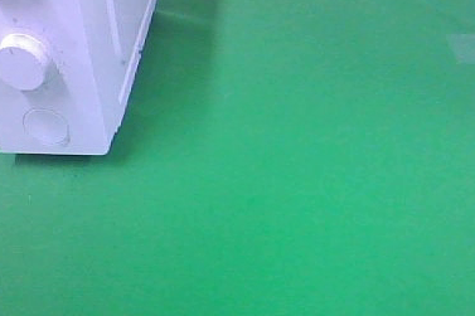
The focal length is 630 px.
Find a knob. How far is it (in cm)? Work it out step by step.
Pixel: (22, 61)
Opposite edges: (10, 84), (36, 38)
Size in pixels = √((36 - 10)² + (84 - 38)²) = 53 px
Physical size ≈ 3.8 cm
Depth = focal length · physical size / size in pixels = 630 · 3.8 / 53 = 45.2 cm
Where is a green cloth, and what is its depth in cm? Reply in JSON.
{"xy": [335, 199], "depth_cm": 50.5}
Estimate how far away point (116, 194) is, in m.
0.51
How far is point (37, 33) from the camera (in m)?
0.44
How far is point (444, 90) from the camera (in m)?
0.60
